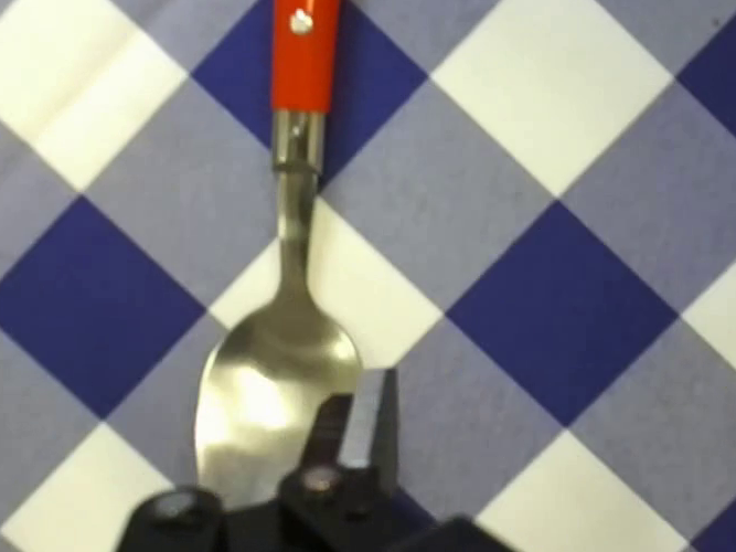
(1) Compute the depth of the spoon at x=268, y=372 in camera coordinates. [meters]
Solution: Roughly 0.213 m from the viewpoint.
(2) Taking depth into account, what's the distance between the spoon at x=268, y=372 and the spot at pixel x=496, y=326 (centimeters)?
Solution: Straight line: 6.0 cm.
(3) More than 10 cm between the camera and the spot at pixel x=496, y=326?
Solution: Yes
